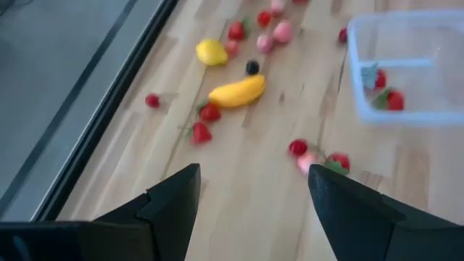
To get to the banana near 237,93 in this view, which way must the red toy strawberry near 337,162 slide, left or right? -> Left.
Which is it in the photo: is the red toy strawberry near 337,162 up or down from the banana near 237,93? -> Down.
